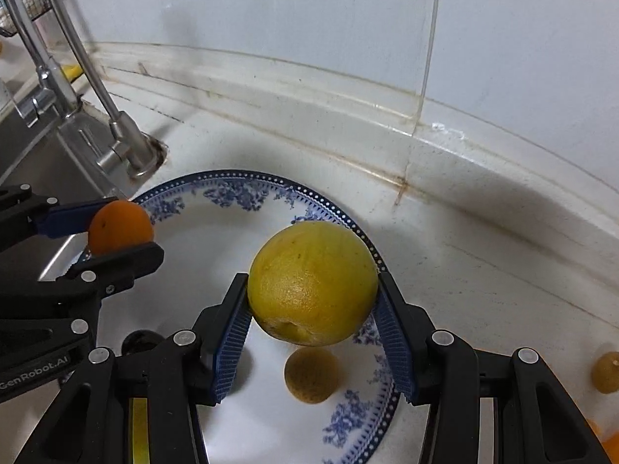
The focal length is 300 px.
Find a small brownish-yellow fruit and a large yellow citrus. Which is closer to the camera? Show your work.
Small brownish-yellow fruit: pixel (312, 374), depth ~ 11.6 cm
Large yellow citrus: pixel (312, 284), depth ~ 8.8 cm
Comparison: 8.8 < 11.6
Closer: large yellow citrus
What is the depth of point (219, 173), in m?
0.199
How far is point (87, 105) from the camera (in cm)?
34.5
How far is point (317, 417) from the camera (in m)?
0.114
